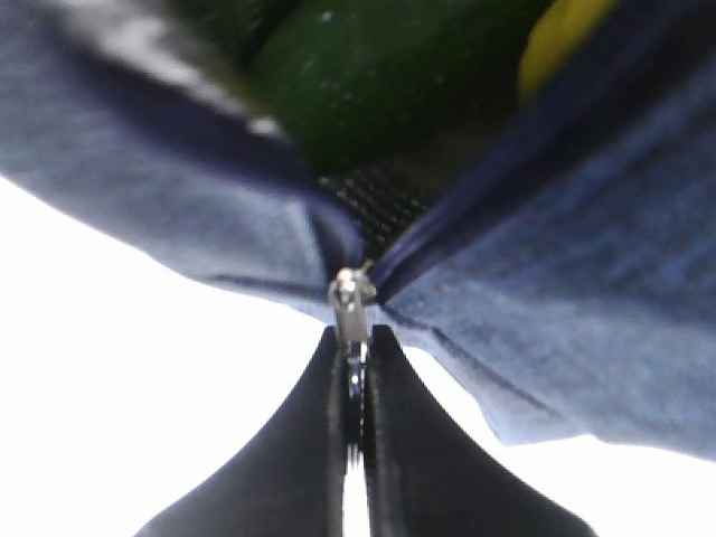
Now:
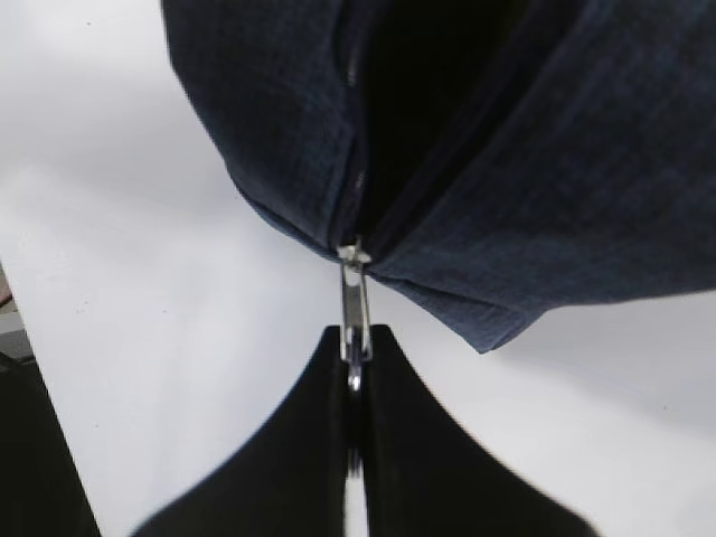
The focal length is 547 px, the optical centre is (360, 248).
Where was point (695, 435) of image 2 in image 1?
out of view
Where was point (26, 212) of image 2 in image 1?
out of view
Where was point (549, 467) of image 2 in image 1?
out of view
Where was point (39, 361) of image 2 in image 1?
out of view
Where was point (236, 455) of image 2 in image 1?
on the gripper
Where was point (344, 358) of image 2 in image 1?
on the gripper
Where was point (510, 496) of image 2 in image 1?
on the gripper
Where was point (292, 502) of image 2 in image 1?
on the gripper
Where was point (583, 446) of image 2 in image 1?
out of view
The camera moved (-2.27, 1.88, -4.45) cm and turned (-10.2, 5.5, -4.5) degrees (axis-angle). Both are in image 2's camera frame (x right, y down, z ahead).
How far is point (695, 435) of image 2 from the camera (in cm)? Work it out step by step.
Match in image 1: out of view, so can't triangulate
Depth by eye ≈ 22.6 cm
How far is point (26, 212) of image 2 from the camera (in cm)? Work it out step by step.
Match in image 1: out of view, so can't triangulate
Depth by eye ≈ 26.9 cm
